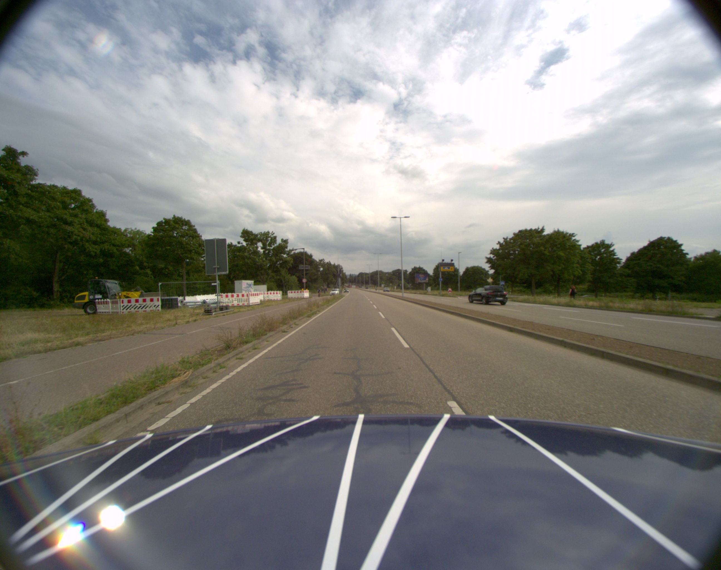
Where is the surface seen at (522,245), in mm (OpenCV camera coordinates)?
(27633, -7300, 43670)

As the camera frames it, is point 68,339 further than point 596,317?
No

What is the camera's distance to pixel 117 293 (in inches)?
730

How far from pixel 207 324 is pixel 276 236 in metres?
36.5

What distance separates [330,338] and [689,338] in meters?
11.7

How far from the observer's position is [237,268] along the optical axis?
39.5 m

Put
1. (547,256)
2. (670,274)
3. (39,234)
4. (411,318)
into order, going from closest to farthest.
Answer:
(411,318) < (39,234) < (547,256) < (670,274)

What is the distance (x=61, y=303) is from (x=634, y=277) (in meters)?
93.8

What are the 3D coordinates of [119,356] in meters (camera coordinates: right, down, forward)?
(-5.90, 1.66, 6.16)

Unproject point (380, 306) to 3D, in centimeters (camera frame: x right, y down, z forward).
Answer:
(156, 161, 2161)

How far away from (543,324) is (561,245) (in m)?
42.6

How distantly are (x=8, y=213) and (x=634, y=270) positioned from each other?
89.2 m

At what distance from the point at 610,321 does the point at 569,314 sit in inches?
136

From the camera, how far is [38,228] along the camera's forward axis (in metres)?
19.7

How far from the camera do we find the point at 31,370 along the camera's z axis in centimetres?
527

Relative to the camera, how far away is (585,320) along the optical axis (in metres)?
12.8

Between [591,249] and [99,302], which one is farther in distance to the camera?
[591,249]

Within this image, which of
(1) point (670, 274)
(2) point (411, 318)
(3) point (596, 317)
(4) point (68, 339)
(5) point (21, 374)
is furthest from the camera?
(1) point (670, 274)

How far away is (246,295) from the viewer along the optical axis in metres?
19.8

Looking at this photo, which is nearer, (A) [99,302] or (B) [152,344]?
(B) [152,344]

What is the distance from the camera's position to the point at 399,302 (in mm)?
27343

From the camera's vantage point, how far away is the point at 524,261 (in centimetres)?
5078

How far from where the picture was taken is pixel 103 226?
29.7 m
